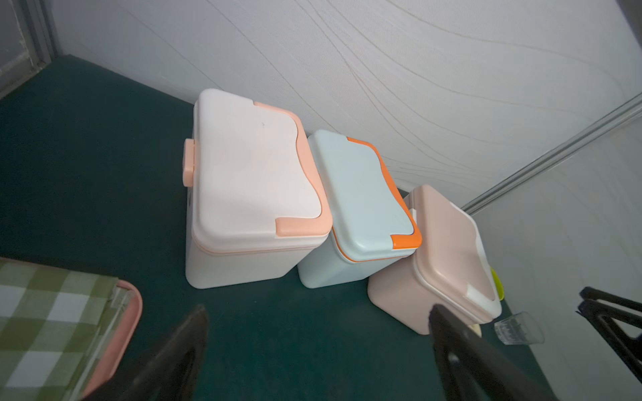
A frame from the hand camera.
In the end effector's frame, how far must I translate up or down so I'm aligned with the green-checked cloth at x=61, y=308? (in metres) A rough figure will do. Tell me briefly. You'd move 0.11 metres down.
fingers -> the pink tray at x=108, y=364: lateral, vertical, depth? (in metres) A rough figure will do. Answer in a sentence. The pink tray is 0.21 metres to the left, 0.15 metres down and 0.07 metres forward.
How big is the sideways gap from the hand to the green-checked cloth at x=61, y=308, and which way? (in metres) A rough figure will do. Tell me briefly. About 0.25 metres to the left.
